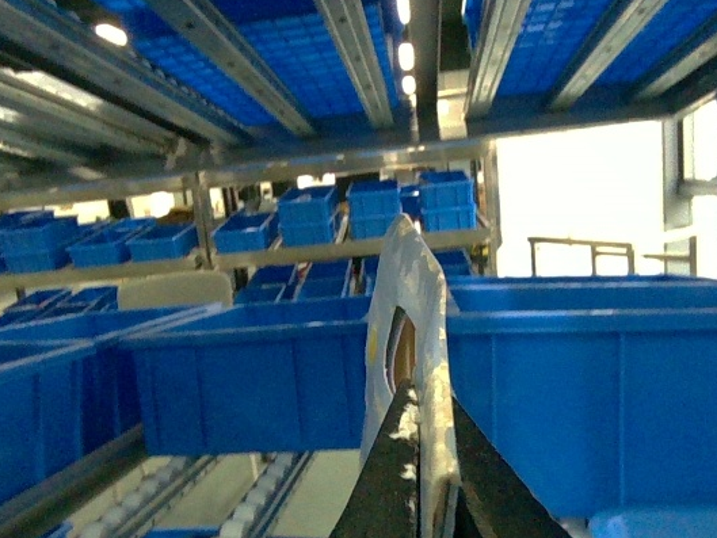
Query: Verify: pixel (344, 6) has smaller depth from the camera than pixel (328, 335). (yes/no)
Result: Yes.
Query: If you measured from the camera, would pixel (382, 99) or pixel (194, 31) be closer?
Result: Looks like pixel (194, 31).
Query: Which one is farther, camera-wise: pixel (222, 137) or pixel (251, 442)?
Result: That's pixel (222, 137).
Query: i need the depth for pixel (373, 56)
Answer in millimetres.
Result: About 697 millimetres.
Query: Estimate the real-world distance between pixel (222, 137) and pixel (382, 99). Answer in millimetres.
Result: Roughly 318 millimetres.
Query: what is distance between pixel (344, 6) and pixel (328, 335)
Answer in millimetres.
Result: It's about 383 millimetres.
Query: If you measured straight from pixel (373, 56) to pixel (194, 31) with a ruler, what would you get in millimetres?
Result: About 226 millimetres, straight-line.
